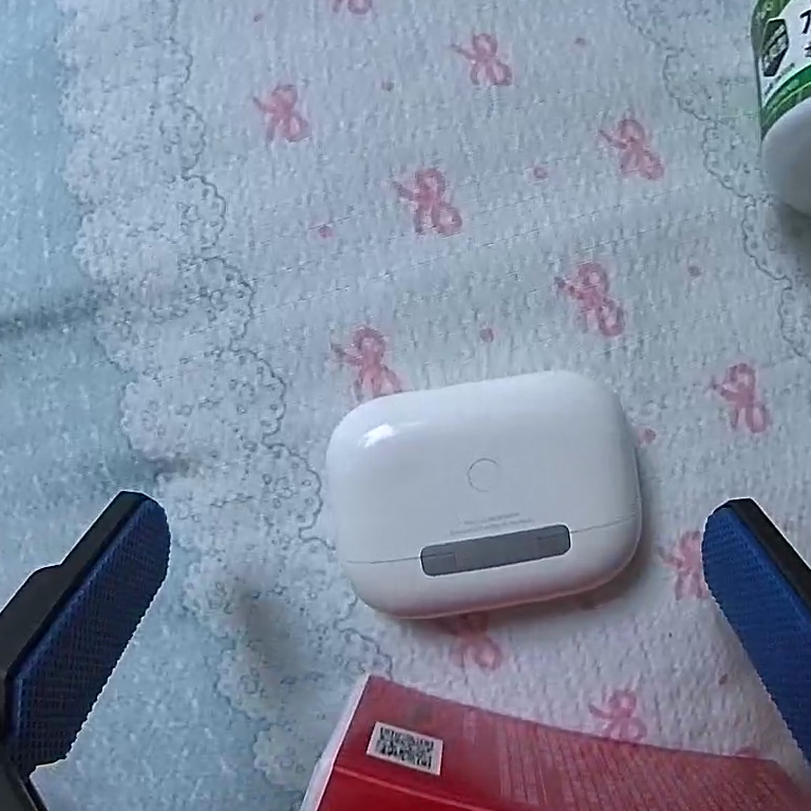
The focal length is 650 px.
In the picture, would the bed cover located at (x=218, y=60) be moved right or left to get to the white rounded plastic case located at (x=500, y=490)?
Right.
Is the white rounded plastic case located at (x=500, y=490) more than 4.4 cm in width? Write 1 for yes and 0 for no.
1
Toward the bed cover located at (x=218, y=60) in the image: is the white rounded plastic case located at (x=500, y=490) moved up or down?
Up.
